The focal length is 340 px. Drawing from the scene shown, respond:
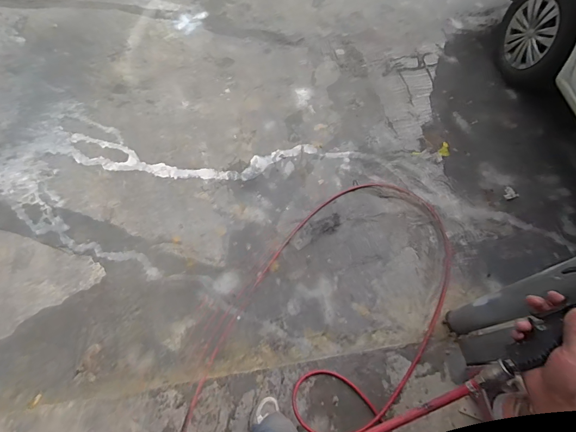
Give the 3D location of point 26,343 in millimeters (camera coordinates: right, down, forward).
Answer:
(-1101, 538, 1410)

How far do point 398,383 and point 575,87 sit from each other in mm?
1685

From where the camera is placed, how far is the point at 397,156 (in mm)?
1934

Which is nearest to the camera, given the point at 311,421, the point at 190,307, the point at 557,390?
the point at 557,390

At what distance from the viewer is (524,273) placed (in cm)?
162.3

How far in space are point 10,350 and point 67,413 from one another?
14.64 inches

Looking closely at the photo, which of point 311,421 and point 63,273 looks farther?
point 63,273

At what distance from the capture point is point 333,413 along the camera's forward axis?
1364 mm

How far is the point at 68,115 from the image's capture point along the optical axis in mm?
1937

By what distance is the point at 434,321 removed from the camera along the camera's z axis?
1.575 m

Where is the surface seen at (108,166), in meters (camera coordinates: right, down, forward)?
(-0.964, -0.267, 1.812)

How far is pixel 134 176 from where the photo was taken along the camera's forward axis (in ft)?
5.838

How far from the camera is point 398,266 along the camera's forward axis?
1.662m

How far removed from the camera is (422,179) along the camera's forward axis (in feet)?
6.202

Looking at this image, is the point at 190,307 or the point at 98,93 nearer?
the point at 190,307

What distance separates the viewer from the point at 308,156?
75.30 inches

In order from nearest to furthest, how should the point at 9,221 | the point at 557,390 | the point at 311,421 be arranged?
the point at 557,390 < the point at 311,421 < the point at 9,221

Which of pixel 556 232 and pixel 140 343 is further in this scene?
pixel 556 232

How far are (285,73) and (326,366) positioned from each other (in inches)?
67.59

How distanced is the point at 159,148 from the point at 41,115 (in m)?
0.753

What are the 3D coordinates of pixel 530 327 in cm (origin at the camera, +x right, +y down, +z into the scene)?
(32.6, 15.0, 47.8)

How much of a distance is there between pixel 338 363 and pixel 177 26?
7.437 ft

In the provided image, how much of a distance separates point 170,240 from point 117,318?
0.409m
